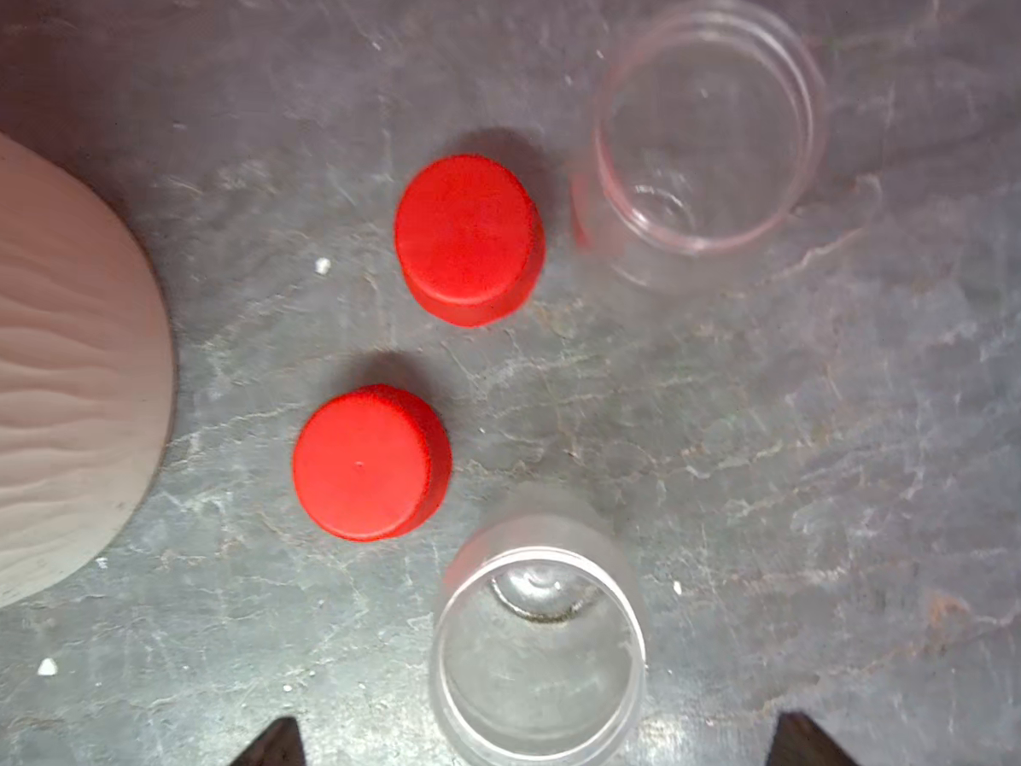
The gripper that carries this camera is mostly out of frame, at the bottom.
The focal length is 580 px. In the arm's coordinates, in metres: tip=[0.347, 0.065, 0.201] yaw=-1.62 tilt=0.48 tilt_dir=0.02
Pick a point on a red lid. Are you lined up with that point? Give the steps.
Red lid: at (465, 220)
Where the gripper would land: (550, 545)
Offset right in the image ≈ -0.038 m
Offset up in the image ≈ 0.140 m
Image right, in the arm's axes = (cos(yaw), sin(yaw)) = (cos(-1.62), sin(-1.62)) = (-0.049, -0.999)
Image up, in the arm's axes = (-sin(yaw), cos(yaw)) = (0.999, -0.049)
Move = offset right · image right + offset up · image up = -0.038 · (-0.049, -0.999) + 0.140 · (0.999, -0.049) = (0.142, 0.031) m
Goal = tip + move = (0.347, 0.065) + (0.142, 0.031) = (0.489, 0.096) m
Distance to move = √(0.142² + 0.031²) = 0.145 m
Lined up (within 0.02 m)? 0.145 ≥ 0.02, so no
